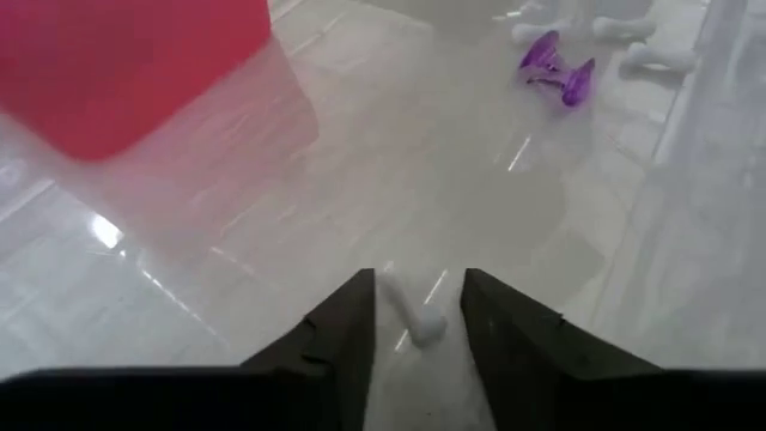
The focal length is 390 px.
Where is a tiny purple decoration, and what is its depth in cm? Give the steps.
Location: (554, 73)
Opposite edges: (530, 49), (589, 88)
Apparent size = sqrt((589 - 530)^2 + (88 - 49)^2) = 71 px
True size ≈ 2.8 cm
Depth = focal length * true size / apparent size = 390 * 2.8 / 71 = 15.4 cm
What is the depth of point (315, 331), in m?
0.069
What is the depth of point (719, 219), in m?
0.111
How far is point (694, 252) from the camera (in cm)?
10.6
